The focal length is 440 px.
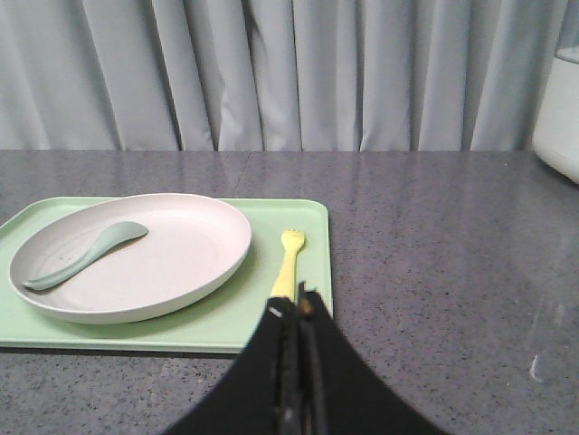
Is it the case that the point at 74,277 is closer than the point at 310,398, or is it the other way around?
the point at 310,398

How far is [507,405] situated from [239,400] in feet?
0.98

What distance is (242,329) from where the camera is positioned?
0.37 metres

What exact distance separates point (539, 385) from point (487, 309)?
3.31 inches

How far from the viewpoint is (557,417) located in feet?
0.96

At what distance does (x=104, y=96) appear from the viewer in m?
0.79

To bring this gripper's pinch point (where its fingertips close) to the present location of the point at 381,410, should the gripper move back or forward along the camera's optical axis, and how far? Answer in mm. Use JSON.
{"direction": "back", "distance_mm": 50}

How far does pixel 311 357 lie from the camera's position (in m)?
0.08

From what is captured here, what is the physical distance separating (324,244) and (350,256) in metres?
0.03

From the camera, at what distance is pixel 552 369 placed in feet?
1.08

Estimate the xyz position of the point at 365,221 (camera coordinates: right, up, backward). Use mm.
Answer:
(96, -18, -545)

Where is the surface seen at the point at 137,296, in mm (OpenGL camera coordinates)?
(-136, -82, -411)

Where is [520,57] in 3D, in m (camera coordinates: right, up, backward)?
(0.367, 0.234, -0.704)

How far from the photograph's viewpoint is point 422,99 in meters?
0.75

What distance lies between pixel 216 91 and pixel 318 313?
718 mm

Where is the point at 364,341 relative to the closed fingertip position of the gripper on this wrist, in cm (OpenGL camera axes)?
(5.9, -7.6, -24.3)

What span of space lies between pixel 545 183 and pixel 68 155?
2.541ft

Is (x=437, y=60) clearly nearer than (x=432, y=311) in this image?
No

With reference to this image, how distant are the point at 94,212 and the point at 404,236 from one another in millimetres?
358

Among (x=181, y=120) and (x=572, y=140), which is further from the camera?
(x=181, y=120)

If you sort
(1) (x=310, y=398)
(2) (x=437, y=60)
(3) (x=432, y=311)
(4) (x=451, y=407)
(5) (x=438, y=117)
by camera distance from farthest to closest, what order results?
(5) (x=438, y=117) > (2) (x=437, y=60) > (3) (x=432, y=311) > (4) (x=451, y=407) > (1) (x=310, y=398)

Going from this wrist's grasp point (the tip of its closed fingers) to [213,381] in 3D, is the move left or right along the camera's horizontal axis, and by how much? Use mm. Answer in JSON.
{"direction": "left", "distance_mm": 56}

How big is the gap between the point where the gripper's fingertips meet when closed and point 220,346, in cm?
24.2

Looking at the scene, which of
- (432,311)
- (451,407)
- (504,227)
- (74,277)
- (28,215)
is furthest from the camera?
(28,215)

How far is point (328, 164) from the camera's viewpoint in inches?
28.92

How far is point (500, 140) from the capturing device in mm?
765

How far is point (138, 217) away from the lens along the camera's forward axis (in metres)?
0.53
